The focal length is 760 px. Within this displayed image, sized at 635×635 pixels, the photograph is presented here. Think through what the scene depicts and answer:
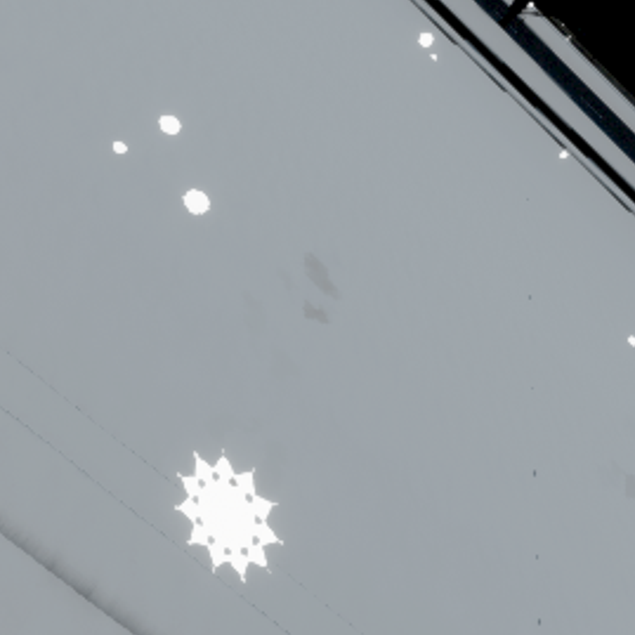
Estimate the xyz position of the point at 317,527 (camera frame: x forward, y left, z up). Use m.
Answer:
(4.14, 0.00, -1.05)

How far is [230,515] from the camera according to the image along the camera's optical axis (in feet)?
4.13

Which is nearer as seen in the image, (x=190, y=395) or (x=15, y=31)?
(x=190, y=395)

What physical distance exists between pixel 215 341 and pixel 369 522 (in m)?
1.32

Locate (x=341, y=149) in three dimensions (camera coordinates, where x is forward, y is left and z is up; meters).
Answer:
(6.92, -0.22, 1.60)

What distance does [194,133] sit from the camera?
5442mm

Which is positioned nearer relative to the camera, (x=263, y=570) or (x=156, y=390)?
(x=263, y=570)

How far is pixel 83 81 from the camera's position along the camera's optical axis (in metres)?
4.90

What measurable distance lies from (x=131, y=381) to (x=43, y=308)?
0.55 m

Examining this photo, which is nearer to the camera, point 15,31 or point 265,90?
point 15,31

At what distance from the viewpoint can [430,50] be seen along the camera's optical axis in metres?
10.9

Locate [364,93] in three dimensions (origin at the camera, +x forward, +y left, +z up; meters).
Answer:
(8.15, -0.53, 2.53)

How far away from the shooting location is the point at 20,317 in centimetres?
359

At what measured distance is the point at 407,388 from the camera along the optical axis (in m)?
5.39

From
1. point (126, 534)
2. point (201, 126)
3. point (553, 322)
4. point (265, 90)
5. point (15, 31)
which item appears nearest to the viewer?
point (126, 534)

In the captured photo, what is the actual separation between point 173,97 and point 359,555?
343 cm

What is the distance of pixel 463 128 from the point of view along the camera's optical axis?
976 centimetres

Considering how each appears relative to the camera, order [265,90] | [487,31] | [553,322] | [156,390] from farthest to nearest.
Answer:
[487,31]
[553,322]
[265,90]
[156,390]

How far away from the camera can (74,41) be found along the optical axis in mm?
5072

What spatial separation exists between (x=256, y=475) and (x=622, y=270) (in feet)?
26.9

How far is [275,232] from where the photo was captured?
5.39 m

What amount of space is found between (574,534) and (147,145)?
162 inches

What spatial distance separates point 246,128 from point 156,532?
3.72 metres
